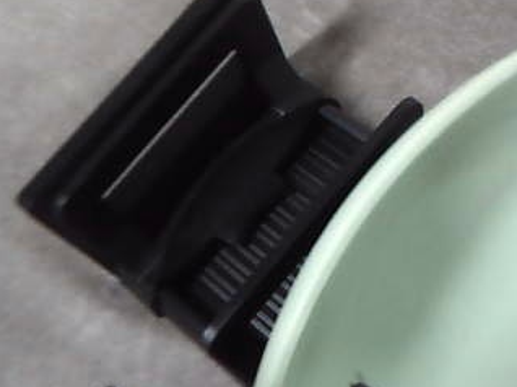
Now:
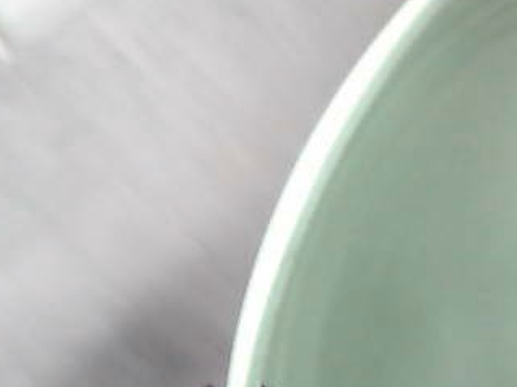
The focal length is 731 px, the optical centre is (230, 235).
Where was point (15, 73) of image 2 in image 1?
out of view
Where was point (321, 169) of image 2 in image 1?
moved
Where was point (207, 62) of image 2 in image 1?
out of view
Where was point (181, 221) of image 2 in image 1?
out of view
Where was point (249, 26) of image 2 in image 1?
out of view
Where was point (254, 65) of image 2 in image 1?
out of view
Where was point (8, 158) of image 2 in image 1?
out of view
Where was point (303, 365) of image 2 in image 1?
moved
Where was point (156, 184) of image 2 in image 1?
out of view
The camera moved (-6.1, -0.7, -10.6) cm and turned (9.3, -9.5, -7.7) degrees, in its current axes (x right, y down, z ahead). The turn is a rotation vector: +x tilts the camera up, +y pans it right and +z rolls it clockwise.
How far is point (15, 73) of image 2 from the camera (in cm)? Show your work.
In image 1: out of view, so can't triangulate
Depth: about 67.7 cm
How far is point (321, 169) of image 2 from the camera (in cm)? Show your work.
In image 1: it moved, so can't triangulate
Depth: about 9.9 cm
